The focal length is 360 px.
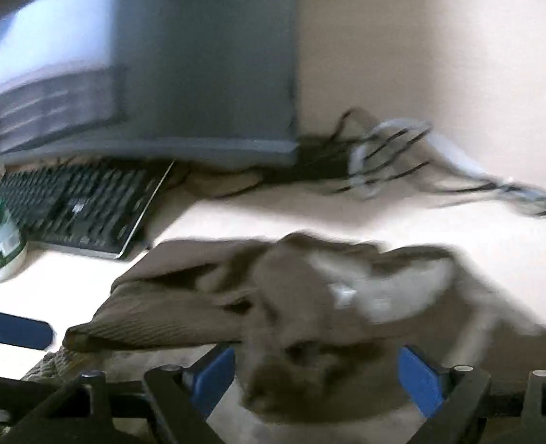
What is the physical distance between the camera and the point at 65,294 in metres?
0.291

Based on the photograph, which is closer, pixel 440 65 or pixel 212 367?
pixel 212 367

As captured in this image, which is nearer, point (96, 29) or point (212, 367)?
point (212, 367)

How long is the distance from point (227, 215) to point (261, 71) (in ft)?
0.587

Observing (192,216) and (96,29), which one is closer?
(96,29)

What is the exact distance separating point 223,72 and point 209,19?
0.147 ft

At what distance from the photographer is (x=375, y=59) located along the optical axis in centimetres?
37.4

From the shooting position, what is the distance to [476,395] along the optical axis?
6.5cm

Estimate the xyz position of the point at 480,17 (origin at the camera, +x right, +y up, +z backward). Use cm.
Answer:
(20.9, 22.9, -29.3)

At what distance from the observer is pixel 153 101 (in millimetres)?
292

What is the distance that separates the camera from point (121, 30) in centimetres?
27.3

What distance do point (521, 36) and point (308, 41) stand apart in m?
0.248

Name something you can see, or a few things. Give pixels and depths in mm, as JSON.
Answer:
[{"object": "black keyboard", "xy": [74, 205], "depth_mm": 366}]

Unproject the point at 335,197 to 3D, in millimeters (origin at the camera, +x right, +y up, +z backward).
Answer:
(67, 27, -386)

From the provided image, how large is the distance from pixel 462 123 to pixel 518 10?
156mm

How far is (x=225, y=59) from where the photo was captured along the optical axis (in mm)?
244

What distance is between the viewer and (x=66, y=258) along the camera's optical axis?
1.127 feet

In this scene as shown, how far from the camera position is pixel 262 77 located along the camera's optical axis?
23.7cm
